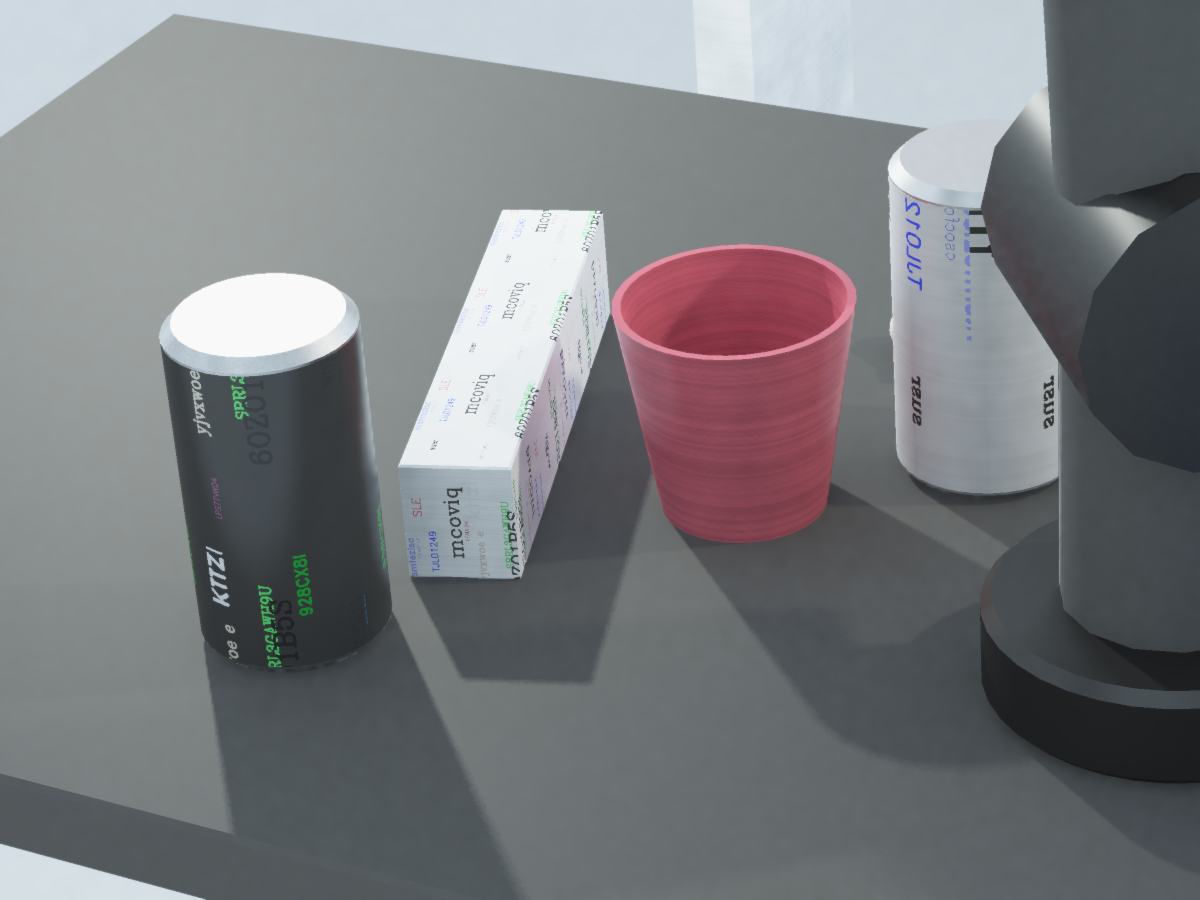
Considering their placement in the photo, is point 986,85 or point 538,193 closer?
point 538,193

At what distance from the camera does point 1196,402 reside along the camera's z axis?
3.620ft

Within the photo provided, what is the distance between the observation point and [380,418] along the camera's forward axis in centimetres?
140.2

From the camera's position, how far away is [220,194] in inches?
62.20

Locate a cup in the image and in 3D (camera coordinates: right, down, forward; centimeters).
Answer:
(738,412), at (4.7, -1.3, 127.1)

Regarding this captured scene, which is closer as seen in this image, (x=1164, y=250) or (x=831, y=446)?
(x=1164, y=250)

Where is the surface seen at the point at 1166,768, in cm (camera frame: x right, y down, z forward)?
(17.7, 9.9, 115.9)

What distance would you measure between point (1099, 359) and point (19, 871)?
1.668m

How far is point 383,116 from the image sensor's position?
5.371 ft

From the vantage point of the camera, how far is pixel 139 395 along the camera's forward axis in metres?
1.431

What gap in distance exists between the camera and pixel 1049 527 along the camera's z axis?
4.057 feet

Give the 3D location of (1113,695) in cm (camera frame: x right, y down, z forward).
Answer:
(16.0, 7.6, 115.3)

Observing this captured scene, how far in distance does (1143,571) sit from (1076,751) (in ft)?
0.203

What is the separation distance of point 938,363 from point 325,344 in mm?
228

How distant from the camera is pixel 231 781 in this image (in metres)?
1.202

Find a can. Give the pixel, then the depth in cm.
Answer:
(277, 471), 121.1 cm

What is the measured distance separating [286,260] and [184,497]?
298 millimetres

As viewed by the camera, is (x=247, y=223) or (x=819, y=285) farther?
(x=247, y=223)

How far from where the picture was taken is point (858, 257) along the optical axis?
1490 millimetres
